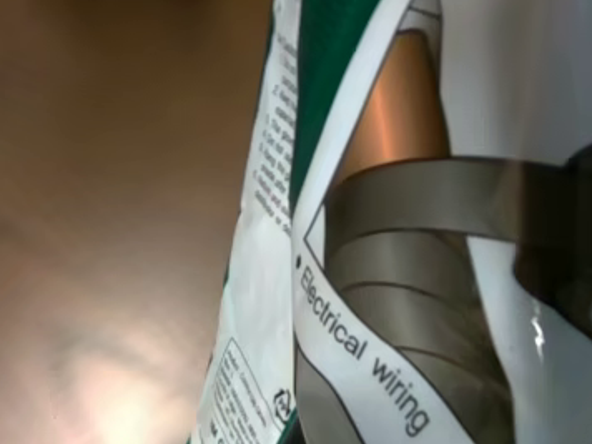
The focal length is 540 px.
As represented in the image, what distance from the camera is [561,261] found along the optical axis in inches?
2.47

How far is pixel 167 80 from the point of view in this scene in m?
0.34

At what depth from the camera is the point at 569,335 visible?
6.2 centimetres

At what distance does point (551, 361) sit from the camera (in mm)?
62

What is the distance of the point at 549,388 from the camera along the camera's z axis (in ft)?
0.20

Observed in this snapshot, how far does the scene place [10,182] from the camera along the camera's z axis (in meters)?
0.35

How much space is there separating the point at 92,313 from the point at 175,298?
2.02 inches

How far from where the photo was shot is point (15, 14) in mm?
361

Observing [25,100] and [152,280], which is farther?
[25,100]

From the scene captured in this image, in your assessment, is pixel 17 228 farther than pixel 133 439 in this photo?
Yes

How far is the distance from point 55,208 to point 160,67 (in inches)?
4.24

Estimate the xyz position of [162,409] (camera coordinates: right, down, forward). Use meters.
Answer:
(-0.078, 0.112, 0.325)

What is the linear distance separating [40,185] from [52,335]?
9.2cm

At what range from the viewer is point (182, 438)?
0.32 metres

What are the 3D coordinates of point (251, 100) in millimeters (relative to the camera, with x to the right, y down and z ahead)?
(-25, -74, 336)

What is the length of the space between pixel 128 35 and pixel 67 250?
137 mm

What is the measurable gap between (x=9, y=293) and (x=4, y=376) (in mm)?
50

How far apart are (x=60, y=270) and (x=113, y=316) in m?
0.04

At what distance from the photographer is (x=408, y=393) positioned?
6.8 cm

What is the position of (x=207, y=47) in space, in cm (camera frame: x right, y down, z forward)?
(-5.3, -10.7, 34.3)
